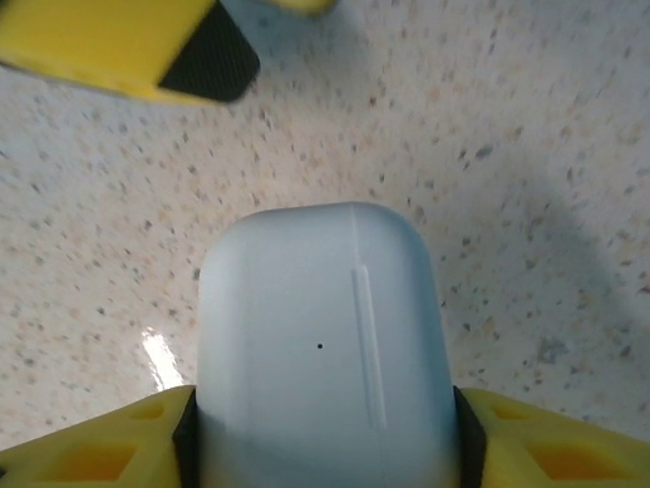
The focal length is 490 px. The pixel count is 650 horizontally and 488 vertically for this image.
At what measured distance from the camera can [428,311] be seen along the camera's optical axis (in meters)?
0.08

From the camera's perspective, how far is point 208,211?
17.6 centimetres

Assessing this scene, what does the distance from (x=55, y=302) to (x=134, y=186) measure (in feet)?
0.17

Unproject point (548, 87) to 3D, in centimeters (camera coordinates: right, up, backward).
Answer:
(7.2, 5.0, -15.6)

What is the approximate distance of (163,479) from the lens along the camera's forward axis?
65mm

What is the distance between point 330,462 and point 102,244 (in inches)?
5.64

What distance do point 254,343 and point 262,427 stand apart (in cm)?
1.3

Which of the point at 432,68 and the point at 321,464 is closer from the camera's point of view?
the point at 321,464

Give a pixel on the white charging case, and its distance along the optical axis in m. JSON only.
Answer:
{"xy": [320, 354], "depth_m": 0.078}

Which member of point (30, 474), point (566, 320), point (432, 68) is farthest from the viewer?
point (432, 68)

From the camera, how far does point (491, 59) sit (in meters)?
0.16

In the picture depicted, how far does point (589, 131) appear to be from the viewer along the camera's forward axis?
0.496ft

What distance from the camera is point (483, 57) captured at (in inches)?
6.38

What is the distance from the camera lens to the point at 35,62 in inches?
4.51

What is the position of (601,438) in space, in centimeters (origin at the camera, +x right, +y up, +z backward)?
(3.9, -2.7, -6.9)

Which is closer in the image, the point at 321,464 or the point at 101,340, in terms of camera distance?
the point at 321,464

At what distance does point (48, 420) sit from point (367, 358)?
154mm

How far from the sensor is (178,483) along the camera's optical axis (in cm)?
7.1
